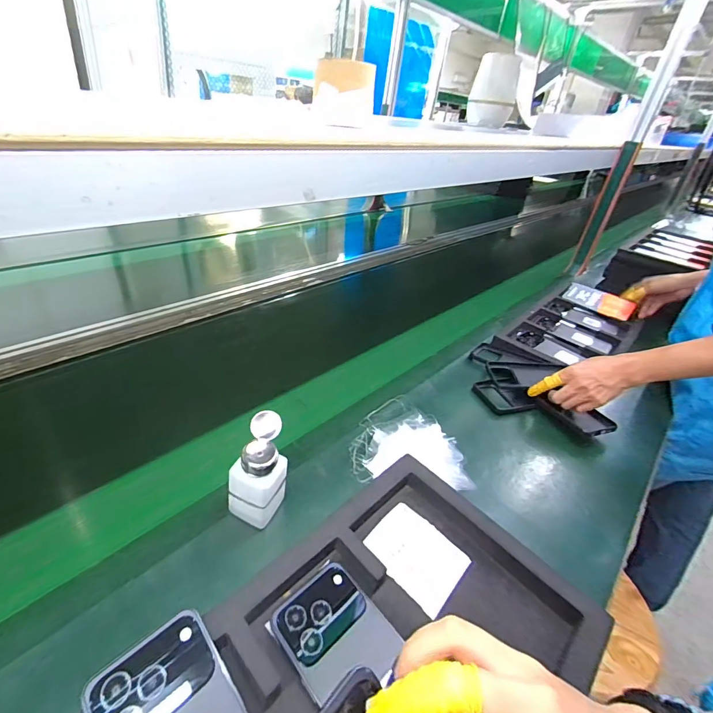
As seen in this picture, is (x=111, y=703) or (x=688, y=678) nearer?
(x=111, y=703)

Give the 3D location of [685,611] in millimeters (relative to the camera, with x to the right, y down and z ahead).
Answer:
(1030, 795, 1369)

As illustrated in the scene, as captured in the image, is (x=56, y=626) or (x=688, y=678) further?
(x=688, y=678)

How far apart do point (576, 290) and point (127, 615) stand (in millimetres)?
1198

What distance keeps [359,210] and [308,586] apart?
1.762 metres

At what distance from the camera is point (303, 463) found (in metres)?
0.548

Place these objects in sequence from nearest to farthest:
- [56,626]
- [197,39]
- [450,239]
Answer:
[56,626] < [450,239] < [197,39]

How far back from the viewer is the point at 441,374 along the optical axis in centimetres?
76.4

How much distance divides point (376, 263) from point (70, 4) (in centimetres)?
202.3

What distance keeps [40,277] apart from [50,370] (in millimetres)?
1755

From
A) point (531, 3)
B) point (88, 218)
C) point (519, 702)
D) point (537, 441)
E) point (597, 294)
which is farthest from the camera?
point (531, 3)

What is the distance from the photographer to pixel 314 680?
29.7 centimetres

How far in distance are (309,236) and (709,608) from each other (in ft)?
7.362

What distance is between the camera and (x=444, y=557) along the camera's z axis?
1.280 feet

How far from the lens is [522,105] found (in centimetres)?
233.3

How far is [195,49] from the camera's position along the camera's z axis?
1819 millimetres

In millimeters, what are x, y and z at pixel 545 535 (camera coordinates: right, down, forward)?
(237, 224, 528)

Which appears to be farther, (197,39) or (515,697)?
(197,39)

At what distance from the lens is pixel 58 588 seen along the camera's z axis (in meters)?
0.365

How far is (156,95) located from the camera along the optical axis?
150.2 centimetres

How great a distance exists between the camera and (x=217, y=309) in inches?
33.54

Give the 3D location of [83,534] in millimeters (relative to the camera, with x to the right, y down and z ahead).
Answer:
(-298, 192, 410)

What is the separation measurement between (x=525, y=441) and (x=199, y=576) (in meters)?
0.520
